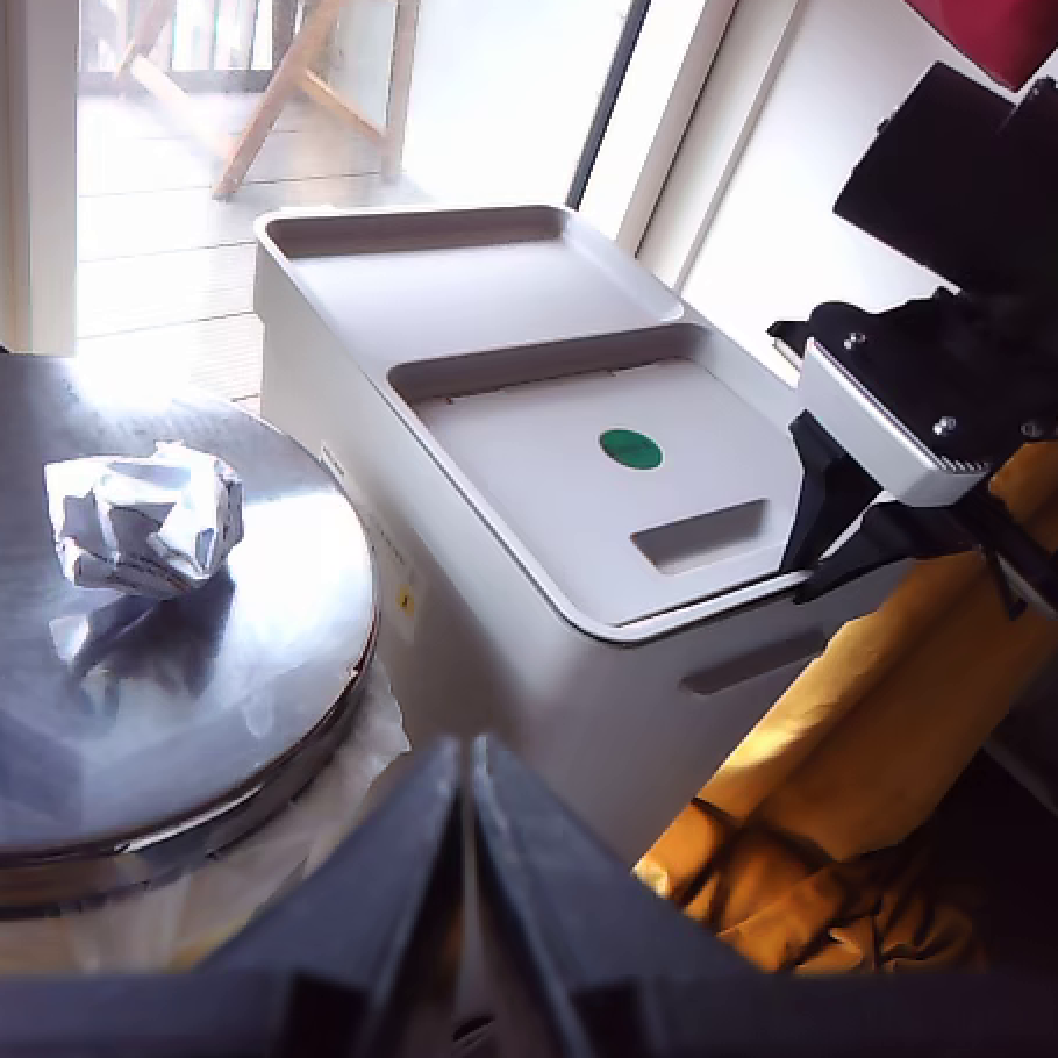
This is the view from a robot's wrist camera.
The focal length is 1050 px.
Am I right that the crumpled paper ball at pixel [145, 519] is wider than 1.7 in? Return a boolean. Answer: true
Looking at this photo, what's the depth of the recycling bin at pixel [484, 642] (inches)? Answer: 19.8 in
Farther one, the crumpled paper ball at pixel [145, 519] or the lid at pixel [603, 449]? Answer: the lid
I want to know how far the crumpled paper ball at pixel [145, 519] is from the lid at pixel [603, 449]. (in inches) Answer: 10.6 in
